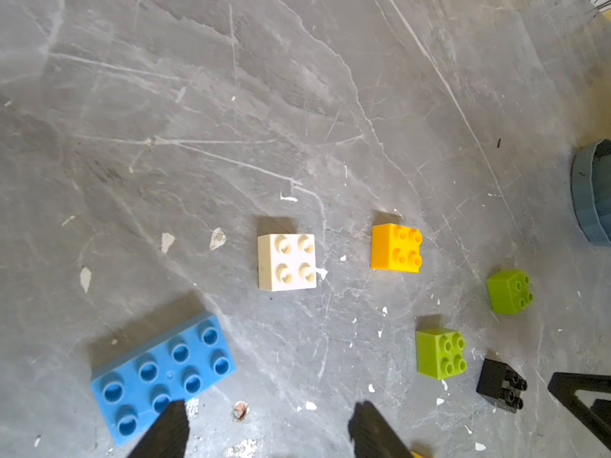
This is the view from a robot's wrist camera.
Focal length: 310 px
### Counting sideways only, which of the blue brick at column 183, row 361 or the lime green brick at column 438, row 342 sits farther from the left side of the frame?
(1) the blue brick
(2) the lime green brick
(2)

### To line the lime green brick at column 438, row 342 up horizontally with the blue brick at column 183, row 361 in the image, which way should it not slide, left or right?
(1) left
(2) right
(2)

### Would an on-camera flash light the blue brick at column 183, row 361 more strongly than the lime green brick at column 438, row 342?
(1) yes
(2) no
(1)

